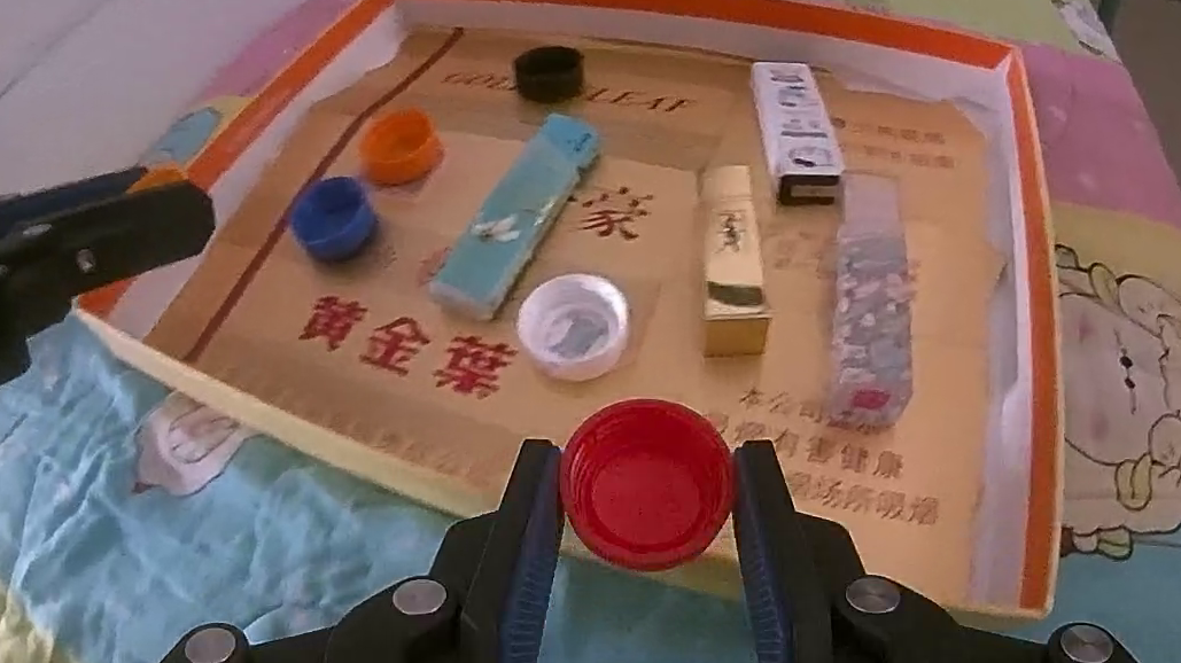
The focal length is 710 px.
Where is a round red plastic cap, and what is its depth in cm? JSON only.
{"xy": [650, 488], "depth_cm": 12.2}
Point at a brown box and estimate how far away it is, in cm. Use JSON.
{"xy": [738, 312], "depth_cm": 19.0}
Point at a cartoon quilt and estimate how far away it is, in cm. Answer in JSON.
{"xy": [88, 514], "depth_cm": 16.9}
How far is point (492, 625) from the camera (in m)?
0.071
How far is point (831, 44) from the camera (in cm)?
28.4
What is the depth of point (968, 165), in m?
0.250
